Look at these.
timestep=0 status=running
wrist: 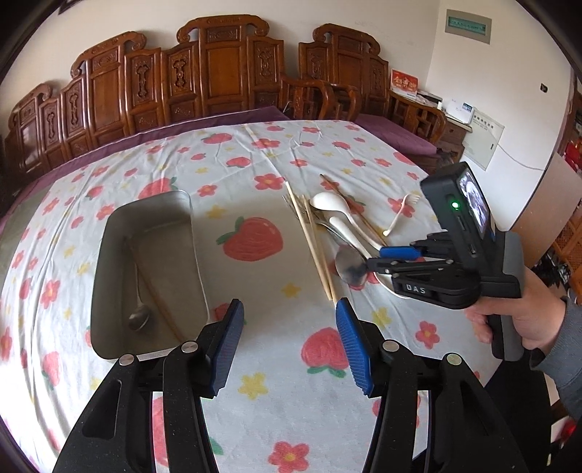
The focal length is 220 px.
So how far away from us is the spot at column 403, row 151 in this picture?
90.2 cm
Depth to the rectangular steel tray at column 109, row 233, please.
21.1 cm
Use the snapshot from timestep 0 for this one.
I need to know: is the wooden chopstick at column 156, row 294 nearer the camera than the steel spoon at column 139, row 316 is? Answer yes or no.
no
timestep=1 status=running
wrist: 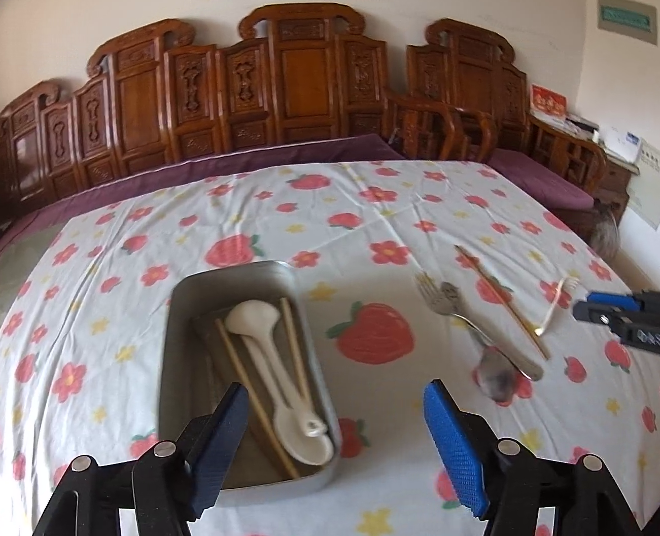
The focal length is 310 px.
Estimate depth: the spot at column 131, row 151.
106.4 cm
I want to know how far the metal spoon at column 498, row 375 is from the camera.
24.1 cm
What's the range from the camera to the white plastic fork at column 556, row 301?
32.9 cm
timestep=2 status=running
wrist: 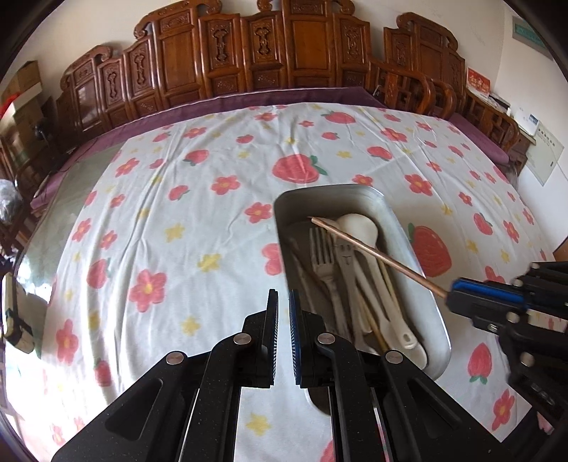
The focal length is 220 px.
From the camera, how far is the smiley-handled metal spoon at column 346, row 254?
21.6 cm
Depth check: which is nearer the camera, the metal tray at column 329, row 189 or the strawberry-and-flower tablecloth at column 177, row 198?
the metal tray
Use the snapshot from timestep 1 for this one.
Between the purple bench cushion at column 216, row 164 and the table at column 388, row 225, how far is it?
82.8 cm
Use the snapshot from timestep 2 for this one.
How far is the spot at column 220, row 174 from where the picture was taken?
32.6 cm
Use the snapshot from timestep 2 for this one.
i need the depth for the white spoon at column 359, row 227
22.5 cm
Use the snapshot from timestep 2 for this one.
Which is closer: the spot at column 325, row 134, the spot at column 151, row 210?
the spot at column 151, row 210
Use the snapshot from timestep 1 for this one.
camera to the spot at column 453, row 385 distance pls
24.7 cm
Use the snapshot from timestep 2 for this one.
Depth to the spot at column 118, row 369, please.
15.6 cm
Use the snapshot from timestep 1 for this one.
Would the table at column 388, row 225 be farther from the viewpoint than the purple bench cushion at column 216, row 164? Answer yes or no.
no
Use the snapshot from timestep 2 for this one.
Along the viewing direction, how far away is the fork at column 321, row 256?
22.7 cm
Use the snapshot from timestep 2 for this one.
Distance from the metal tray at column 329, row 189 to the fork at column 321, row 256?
7.1 cm
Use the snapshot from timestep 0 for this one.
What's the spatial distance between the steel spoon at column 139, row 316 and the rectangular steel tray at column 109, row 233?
11.5 cm
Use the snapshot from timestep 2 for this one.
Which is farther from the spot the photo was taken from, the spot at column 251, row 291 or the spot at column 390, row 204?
the spot at column 390, row 204
